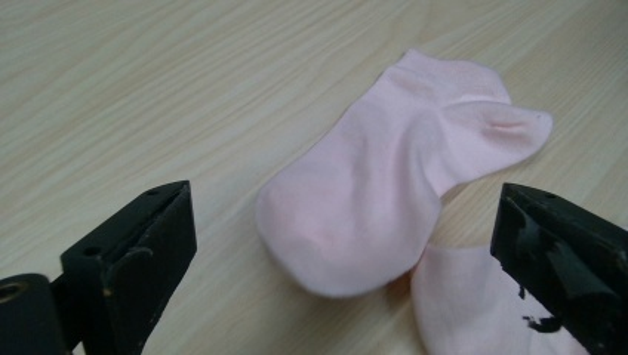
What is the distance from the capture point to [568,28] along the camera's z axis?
0.230 meters

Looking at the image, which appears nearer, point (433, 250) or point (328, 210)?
point (433, 250)

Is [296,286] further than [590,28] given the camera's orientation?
No

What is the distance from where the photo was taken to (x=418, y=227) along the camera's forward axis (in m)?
0.138

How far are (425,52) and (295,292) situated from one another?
0.562 feet

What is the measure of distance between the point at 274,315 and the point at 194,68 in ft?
0.491

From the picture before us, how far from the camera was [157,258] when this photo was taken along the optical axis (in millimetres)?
71

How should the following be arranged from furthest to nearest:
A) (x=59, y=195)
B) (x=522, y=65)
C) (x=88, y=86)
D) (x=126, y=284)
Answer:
1. (x=522, y=65)
2. (x=88, y=86)
3. (x=59, y=195)
4. (x=126, y=284)

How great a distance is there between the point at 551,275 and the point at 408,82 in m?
0.151

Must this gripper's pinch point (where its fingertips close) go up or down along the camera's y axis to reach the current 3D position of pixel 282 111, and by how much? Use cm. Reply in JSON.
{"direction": "up", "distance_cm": 4.6}

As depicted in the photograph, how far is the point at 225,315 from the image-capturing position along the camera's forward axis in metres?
0.140

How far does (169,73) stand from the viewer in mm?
193

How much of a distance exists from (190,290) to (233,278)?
0.019 metres

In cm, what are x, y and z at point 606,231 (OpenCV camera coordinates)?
(5.9, 1.1, 6.4)

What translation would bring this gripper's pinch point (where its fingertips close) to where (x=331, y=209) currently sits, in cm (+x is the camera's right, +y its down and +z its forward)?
(-0.1, 0.8, 4.9)

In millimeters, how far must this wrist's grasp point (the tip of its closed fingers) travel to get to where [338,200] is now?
51

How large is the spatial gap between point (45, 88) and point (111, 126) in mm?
51

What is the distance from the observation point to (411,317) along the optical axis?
0.470 feet

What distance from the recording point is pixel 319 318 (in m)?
0.141

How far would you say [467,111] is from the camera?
18.1 centimetres

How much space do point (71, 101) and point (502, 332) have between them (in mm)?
241

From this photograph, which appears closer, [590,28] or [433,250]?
[433,250]

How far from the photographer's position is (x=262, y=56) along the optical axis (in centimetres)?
20.2

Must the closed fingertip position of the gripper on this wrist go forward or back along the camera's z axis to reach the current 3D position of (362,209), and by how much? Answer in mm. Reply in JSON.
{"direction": "forward", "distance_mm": 45}

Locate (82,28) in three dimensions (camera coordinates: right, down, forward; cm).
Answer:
(-14.9, -9.6, 20.5)

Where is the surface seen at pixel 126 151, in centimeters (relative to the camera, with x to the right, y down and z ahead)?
(-10.0, -1.4, 17.0)

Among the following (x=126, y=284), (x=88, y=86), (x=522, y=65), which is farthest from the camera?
(x=522, y=65)
